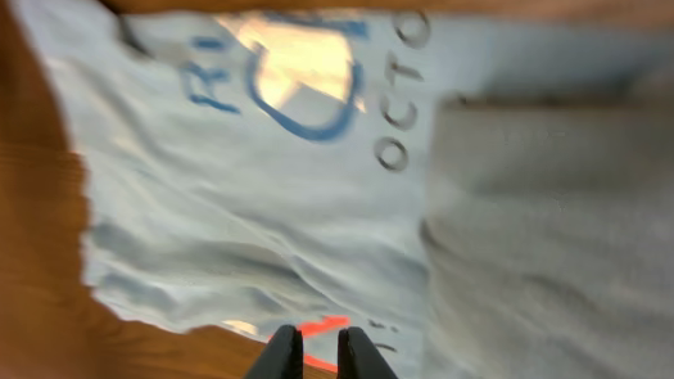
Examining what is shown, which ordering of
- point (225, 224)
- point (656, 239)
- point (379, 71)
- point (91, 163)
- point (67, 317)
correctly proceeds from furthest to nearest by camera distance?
point (67, 317) → point (91, 163) → point (225, 224) → point (379, 71) → point (656, 239)

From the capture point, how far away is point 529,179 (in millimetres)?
163

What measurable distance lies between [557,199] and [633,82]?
46 millimetres

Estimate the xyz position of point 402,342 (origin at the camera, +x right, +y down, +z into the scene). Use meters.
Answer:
(0.034, 0.079, 0.216)

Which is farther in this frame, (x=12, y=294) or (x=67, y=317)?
(x=12, y=294)

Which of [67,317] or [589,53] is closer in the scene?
[589,53]

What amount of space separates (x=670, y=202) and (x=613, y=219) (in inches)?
0.67

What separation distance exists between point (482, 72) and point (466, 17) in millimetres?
22

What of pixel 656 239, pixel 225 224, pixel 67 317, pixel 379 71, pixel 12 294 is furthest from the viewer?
pixel 12 294

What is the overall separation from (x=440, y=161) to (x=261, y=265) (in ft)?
0.407

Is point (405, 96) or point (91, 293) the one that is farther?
point (91, 293)

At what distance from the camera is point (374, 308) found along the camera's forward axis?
0.712 ft

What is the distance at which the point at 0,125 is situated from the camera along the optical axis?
1.290ft

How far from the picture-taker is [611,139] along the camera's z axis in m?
0.147

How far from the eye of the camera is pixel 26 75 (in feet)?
1.130

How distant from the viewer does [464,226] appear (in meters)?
0.180

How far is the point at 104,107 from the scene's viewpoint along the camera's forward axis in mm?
267

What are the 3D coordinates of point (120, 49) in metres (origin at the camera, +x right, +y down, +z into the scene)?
(-0.128, -0.083, 0.240)

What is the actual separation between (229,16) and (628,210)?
0.624 ft

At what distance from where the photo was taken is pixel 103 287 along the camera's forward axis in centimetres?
31.7

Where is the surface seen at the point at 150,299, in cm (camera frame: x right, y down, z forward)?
(-13.6, 8.1, 29.7)

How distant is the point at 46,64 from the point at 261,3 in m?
0.175

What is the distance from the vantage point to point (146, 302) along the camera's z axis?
29.9 cm
